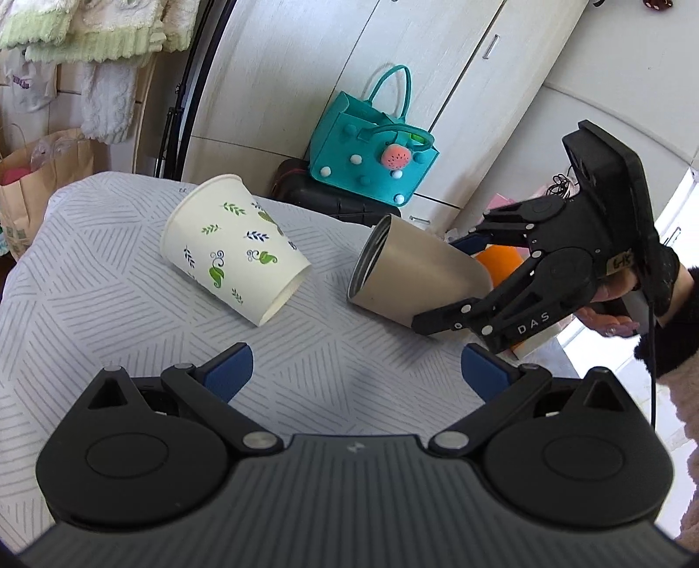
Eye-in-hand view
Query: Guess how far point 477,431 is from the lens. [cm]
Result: about 6.2 cm
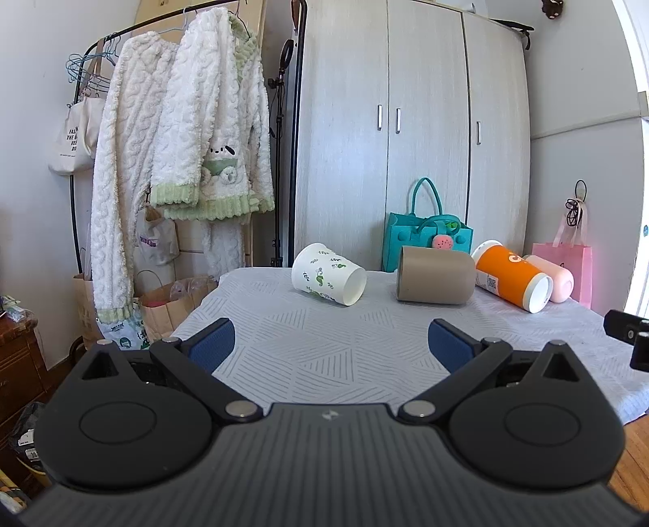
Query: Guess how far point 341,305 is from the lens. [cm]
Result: about 38.2 cm
